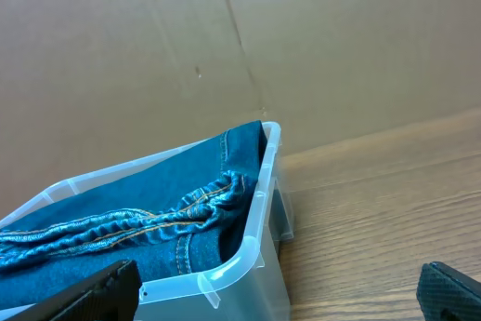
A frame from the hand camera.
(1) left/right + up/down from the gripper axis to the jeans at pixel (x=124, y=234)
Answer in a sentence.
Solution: Move the gripper 12.8 centimeters to the left and 8.2 centimeters down.
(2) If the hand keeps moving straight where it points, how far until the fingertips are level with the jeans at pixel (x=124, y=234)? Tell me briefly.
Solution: Approx. 12.9 centimeters.
